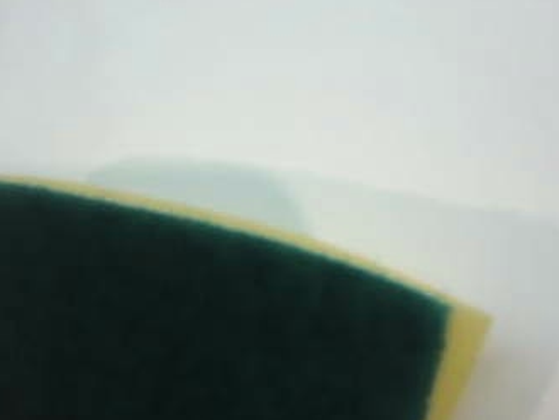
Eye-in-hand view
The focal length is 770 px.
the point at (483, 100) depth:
11.5 cm.
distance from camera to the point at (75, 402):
9.3 cm.
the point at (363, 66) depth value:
11.9 cm.
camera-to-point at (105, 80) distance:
12.9 cm.
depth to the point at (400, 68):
11.8 cm.
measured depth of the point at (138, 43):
12.8 cm.
